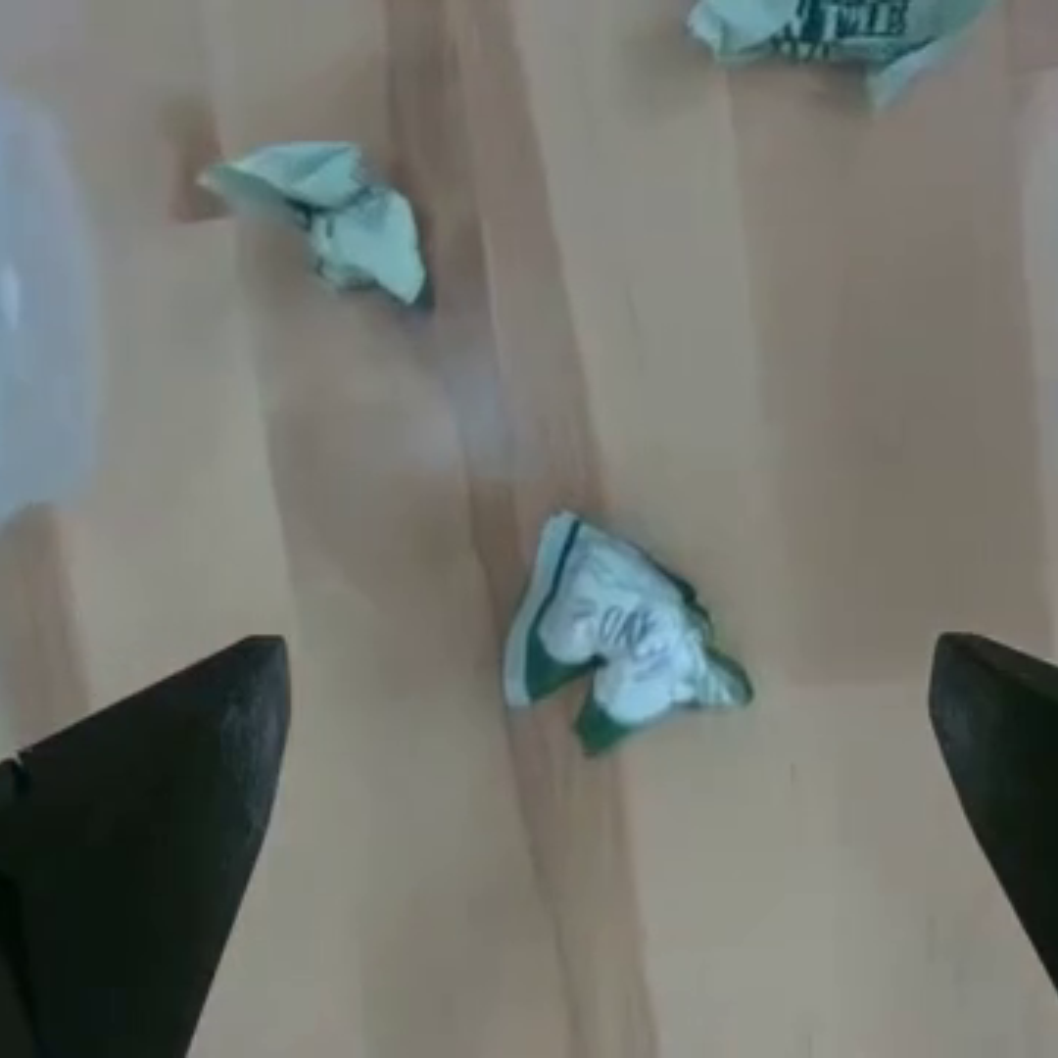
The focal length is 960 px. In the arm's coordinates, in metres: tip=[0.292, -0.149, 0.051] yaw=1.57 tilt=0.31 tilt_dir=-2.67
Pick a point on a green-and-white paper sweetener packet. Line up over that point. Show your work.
Green-and-white paper sweetener packet: pixel (886, 48)
Where the gripper would land: (653, 617)
Error right in the image ≈ 0.036 m
Error up in the image ≈ 0.091 m
Image right, in the arm's axes = (cos(yaw), sin(yaw)) = (cos(1.57), sin(1.57)) = (0.001, 1.000)
Image up, in the arm's axes = (-sin(yaw), cos(yaw)) = (-1.000, 0.001)
Move = error right × image right + error up × image up = 0.036 × (0.001, 1.000) + 0.091 × (-1.000, 0.001) = (-0.091, 0.036) m
Goal = tip + move = (0.292, -0.149) + (-0.091, 0.036) = (0.201, -0.113) m
Length of the move = √((-0.091)² + 0.036²) = 0.098 m
Lined up before the move (within 0.02 m)? 0.098 ≥ 0.02, so no
